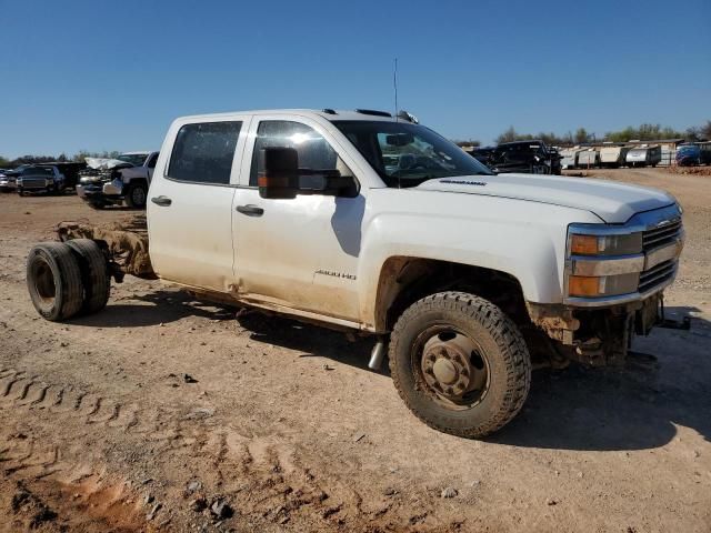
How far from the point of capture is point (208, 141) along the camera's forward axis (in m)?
5.23

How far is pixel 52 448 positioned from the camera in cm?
362

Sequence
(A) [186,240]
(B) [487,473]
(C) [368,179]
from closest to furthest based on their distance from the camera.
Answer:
(B) [487,473] < (C) [368,179] < (A) [186,240]

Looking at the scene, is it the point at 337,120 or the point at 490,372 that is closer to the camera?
the point at 490,372

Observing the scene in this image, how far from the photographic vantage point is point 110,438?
12.2ft

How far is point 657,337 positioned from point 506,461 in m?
2.70

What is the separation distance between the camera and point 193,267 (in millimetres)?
5246

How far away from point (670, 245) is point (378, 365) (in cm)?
200

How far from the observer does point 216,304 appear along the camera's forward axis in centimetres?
693

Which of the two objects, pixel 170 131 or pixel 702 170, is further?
pixel 702 170

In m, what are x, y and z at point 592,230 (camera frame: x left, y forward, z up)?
(-1.24, 3.21, 0.19)

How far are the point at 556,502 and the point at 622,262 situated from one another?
50.7 inches

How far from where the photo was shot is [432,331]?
12.5 feet

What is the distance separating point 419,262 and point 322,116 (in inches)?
55.4

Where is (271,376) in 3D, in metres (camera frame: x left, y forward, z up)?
(0.65, 4.76, -0.86)

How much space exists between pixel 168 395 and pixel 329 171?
6.43 feet

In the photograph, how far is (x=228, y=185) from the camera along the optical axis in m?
4.93

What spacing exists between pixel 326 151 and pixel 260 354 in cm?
190

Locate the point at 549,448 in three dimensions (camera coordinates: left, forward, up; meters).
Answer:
(-1.14, 3.63, -1.07)

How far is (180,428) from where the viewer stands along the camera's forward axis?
386 cm

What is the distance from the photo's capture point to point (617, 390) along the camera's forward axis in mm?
4418

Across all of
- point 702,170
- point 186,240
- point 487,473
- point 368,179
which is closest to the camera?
point 487,473

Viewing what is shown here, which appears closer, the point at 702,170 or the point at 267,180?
the point at 267,180
